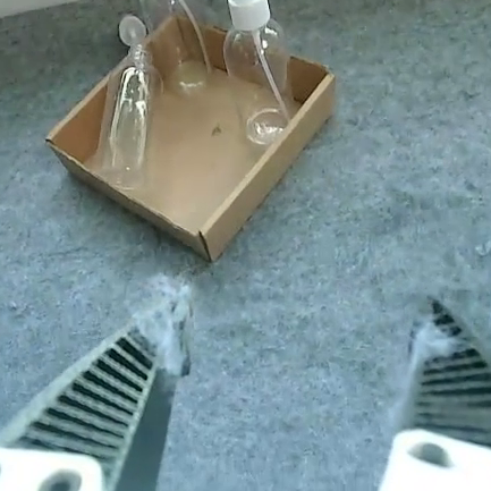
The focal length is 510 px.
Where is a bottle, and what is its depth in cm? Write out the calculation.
Location: (255, 51)
Edges: (223, 56), (283, 40)
Size in pixels = √((283 - 223)² + (56 - 40)²) = 62 px
Real size ≈ 3.8 cm
Depth = focal length × real size / size in pixels = 510 × 3.8 / 62 = 31.3 cm
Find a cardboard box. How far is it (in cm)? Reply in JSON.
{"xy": [210, 177], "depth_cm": 37.5}
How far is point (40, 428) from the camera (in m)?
0.09
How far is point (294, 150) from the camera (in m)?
0.35
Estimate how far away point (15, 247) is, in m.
0.38
